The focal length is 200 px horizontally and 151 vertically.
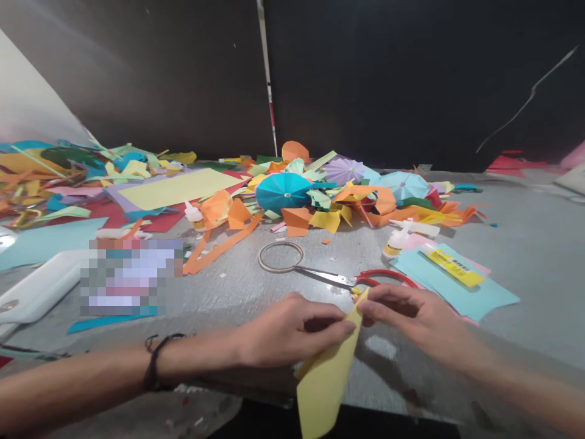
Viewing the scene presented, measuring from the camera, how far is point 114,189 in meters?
0.615

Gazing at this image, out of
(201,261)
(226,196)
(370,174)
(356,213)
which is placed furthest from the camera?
(370,174)

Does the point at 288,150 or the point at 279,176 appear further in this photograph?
the point at 288,150

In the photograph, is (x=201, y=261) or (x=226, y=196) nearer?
(x=201, y=261)

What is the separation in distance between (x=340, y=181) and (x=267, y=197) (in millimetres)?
227

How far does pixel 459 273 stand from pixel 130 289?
0.541m

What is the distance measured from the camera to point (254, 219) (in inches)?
18.26

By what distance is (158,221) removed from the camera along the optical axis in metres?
0.483

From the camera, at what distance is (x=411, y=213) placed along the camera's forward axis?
460mm

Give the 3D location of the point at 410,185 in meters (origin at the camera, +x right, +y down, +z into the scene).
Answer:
(0.314, -0.122, 0.510)

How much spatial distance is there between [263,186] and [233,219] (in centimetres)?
12.0

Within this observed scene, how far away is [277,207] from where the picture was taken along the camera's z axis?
469 millimetres

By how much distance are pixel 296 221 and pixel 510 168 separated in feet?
3.169

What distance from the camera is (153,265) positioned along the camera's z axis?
0.361m

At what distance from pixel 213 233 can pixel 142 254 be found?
130mm

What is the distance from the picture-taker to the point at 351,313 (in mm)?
224

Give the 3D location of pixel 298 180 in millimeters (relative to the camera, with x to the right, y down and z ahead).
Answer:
(15, -125, 466)

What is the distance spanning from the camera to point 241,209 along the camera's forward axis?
17.96 inches

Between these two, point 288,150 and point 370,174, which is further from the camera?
point 288,150

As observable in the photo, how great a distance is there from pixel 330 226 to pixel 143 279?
36.9cm

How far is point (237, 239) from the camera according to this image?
0.430 meters

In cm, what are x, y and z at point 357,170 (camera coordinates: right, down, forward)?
(18.7, -19.0, 55.9)

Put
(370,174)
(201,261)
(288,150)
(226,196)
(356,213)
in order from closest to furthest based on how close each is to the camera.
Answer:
(201,261) → (226,196) → (356,213) → (370,174) → (288,150)
